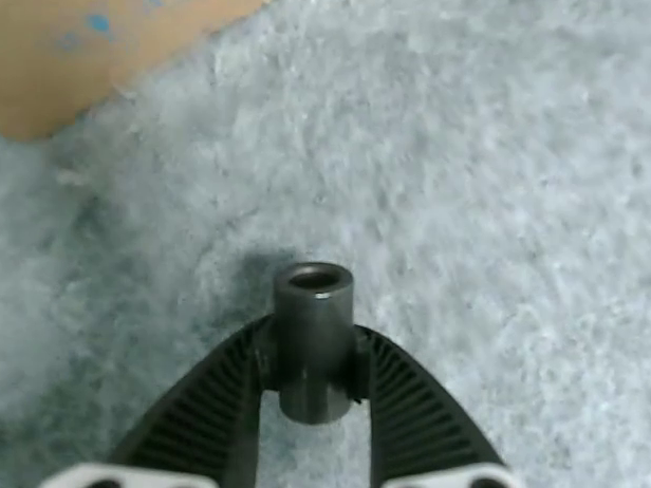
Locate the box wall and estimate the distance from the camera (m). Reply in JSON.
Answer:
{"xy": [96, 52], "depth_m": 0.131}

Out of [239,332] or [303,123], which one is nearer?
[239,332]

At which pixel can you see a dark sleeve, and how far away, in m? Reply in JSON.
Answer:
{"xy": [313, 327], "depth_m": 0.109}

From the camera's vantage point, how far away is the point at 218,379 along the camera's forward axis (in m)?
0.101

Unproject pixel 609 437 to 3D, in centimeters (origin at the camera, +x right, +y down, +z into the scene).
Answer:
(7.5, 5.1, 12.3)

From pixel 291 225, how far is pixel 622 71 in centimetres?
10.2

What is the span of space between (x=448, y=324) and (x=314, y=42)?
3.63 inches

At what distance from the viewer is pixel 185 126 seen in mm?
149

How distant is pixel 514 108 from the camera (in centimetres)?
13.3

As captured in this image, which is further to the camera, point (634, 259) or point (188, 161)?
point (188, 161)

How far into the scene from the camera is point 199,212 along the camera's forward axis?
146 millimetres

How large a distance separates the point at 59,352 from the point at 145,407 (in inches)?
1.28

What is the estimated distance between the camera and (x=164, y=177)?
0.488ft

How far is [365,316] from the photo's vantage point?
0.445 feet

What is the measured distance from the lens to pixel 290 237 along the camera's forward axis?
0.462 feet

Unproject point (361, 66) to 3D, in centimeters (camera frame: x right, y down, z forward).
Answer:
(1.1, -5.3, 14.1)

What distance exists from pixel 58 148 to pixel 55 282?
0.043 m

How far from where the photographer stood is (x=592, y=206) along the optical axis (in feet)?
0.420
